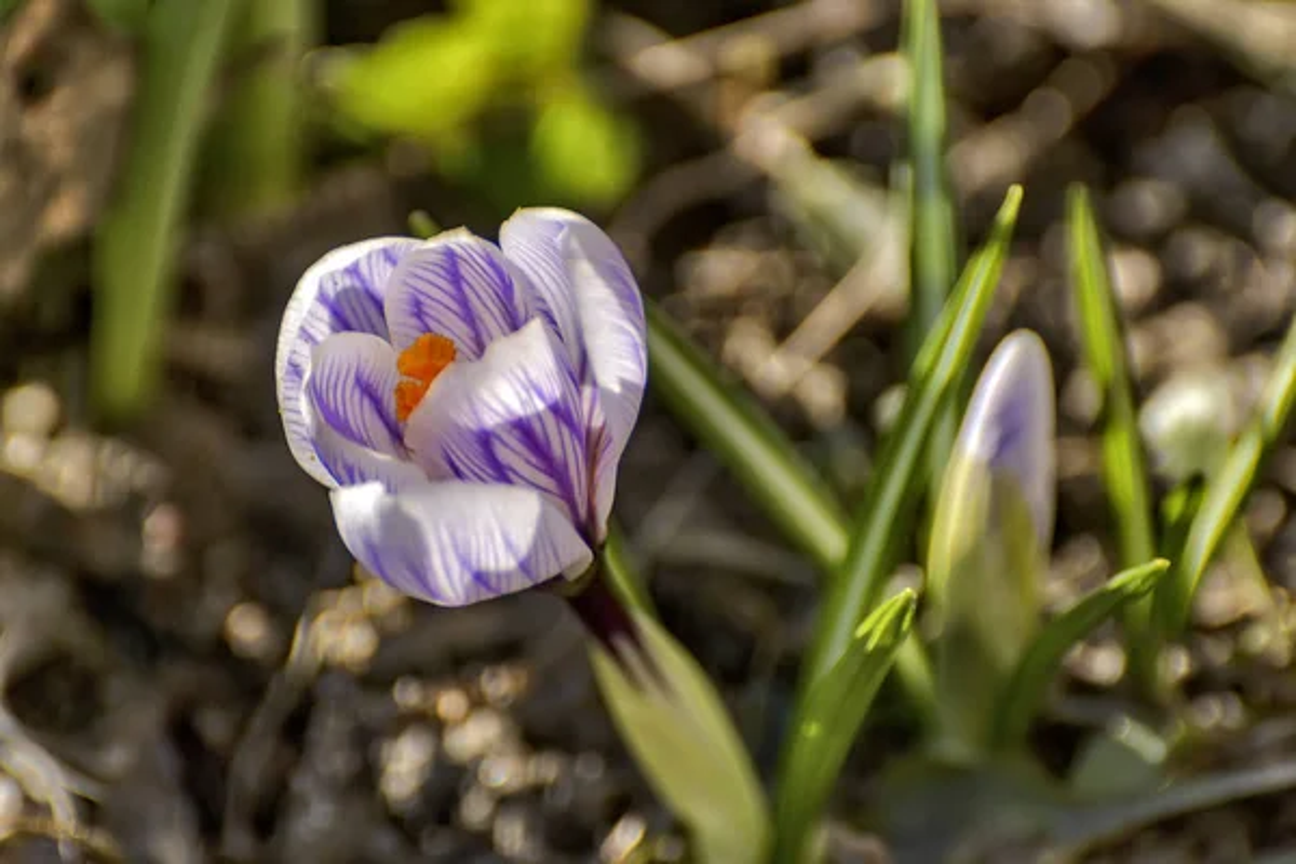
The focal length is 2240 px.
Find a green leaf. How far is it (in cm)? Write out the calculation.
Location: (910, 450)
Edge pixels: (806, 687), (1014, 186)
Span in the image = √((1014 - 806)² + (687 - 186)²) = 542 px
True span ≈ 6.4 cm
Distance from the camera = focal length · true span / span in the image = 2240 · 6.4 / 542 = 26.5 cm
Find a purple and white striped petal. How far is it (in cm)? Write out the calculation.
Location: (590, 320)
Edge pixels: (551, 208), (603, 523)
Span in the image = √((603 - 551)² + (523 - 208)²) = 319 px
True span ≈ 3.4 cm
Distance from the camera = focal length · true span / span in the image = 2240 · 3.4 / 319 = 23.9 cm
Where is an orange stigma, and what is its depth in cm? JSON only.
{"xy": [420, 370], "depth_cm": 24.2}
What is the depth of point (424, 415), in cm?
23.6
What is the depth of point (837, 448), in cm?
35.0
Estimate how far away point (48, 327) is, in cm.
36.2
